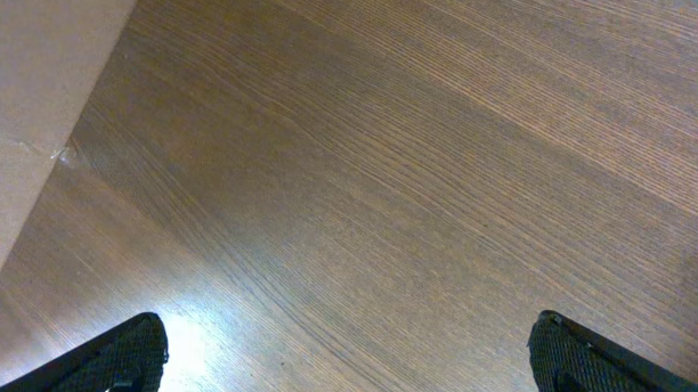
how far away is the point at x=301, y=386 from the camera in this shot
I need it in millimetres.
approximately 359 mm

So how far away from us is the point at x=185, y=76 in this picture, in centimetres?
approximately 42.8 cm

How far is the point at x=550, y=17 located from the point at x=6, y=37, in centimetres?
approximately 52.5 cm

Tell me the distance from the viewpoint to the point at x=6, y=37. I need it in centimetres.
approximately 37.7 cm

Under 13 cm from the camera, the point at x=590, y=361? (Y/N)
Y

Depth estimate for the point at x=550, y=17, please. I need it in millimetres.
approximately 321 mm

